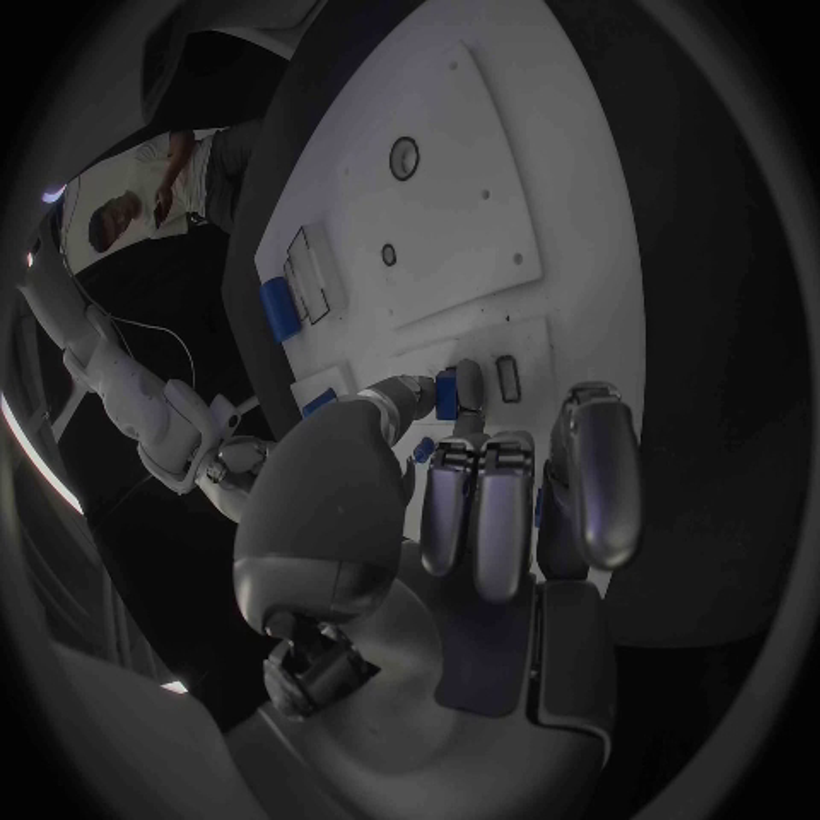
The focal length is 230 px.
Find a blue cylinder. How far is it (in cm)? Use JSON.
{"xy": [277, 299], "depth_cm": 21.6}
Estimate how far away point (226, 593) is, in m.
0.80
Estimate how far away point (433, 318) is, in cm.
14.5
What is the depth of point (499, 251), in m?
0.10
